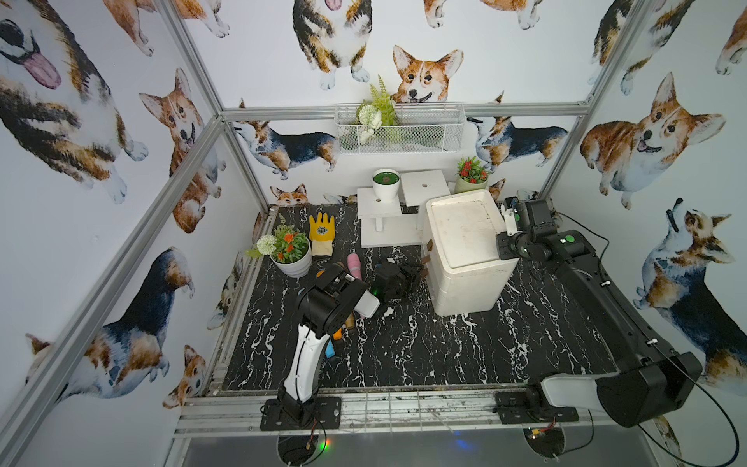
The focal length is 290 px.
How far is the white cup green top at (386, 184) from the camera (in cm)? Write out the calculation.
Opposite edges: (386, 167), (386, 200)
True span ≈ 11.6 cm
Apparent span = 200 - 167 = 33 px
Depth = focal length * true span / apparent span = 290 * 11.6 / 33 = 101.9 cm
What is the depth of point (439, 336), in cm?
88.7
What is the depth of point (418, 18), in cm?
77.3
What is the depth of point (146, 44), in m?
0.674
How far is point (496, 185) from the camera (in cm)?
122.1
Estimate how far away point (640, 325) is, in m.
0.432
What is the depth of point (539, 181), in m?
1.195
